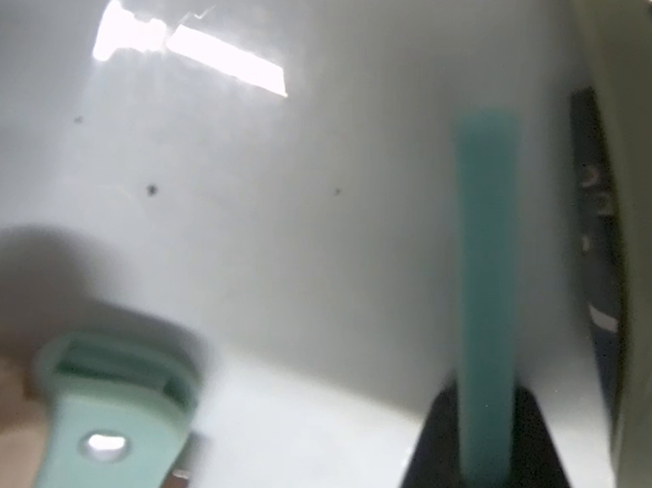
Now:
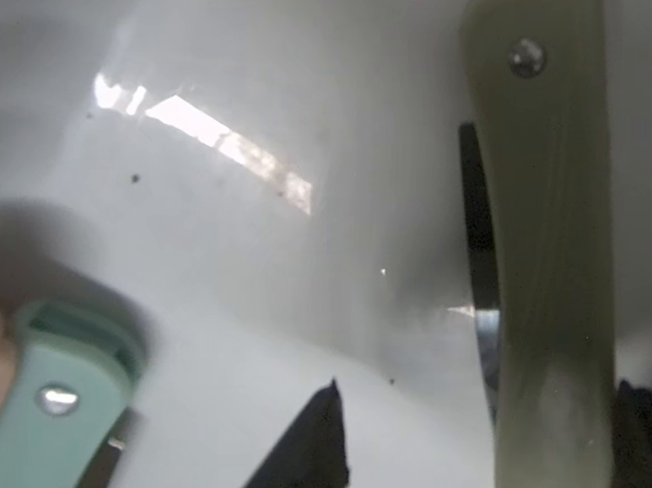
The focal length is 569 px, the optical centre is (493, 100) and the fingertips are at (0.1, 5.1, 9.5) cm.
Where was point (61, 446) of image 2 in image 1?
out of view
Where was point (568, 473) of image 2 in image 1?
out of view
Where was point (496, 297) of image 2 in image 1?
[620, 293]
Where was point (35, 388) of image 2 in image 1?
[77, 439]
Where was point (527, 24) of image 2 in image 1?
out of view
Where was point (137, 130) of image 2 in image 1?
[143, 130]
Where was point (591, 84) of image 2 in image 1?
out of view
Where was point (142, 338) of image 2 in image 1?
[193, 362]
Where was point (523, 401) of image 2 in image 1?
out of view
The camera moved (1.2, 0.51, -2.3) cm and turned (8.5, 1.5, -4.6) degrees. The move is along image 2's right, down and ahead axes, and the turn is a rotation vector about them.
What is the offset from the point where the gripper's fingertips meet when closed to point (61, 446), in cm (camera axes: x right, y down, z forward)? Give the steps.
Match in image 1: out of view, so can't triangulate
Estimated depth ≈ 9.5 cm
Right of the camera ≈ -7.2 cm
Down from the camera ≈ 5.4 cm
Offset = (right, down, depth) − fingertips = (-7.2, 5.4, 9.5) − (0.1, 5.1, 9.5) = (-7.3, 0.3, 0.0) cm
Between the fingers? no
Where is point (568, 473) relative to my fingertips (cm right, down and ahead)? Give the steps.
Match in image 1: out of view, so can't triangulate
Estimated depth ≈ 9.3 cm
Right of the camera ≈ 1.3 cm
Down from the camera ≈ 5.7 cm
Offset = (right, down, depth) − fingertips = (1.3, 5.7, 9.3) − (0.1, 5.1, 9.5) = (1.2, 0.6, -0.2) cm
Between the fingers? yes
